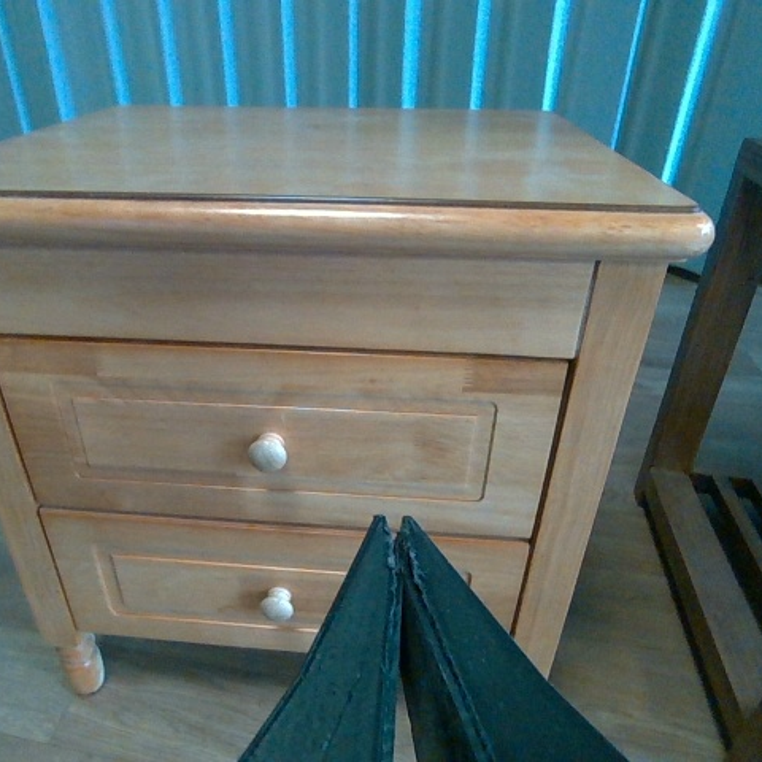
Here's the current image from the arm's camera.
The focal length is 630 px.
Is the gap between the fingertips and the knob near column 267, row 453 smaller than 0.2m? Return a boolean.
false
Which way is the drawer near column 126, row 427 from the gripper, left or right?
left
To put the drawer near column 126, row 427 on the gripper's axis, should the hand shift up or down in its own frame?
down
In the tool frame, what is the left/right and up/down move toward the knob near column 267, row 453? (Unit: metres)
left 0.047m / down 0.171m
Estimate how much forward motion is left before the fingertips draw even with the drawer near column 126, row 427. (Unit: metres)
0.285m
